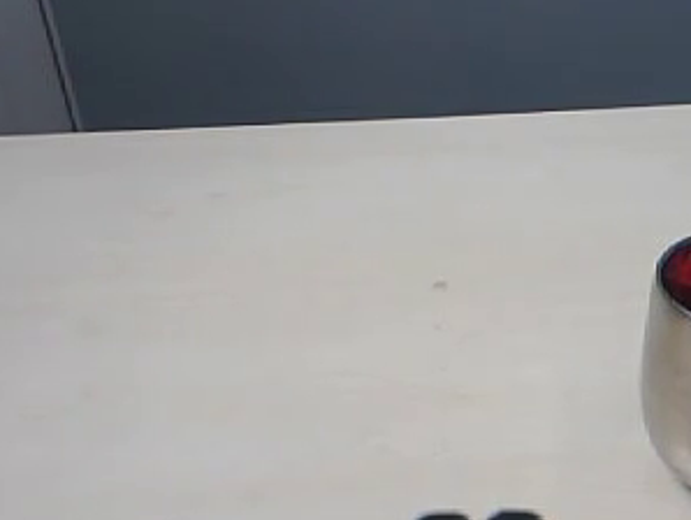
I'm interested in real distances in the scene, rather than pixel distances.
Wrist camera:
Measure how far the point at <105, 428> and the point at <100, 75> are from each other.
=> roughly 0.632m
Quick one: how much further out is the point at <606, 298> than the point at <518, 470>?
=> roughly 0.101m
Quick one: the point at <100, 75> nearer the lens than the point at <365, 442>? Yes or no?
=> no
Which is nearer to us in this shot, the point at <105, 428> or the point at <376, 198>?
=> the point at <105, 428>
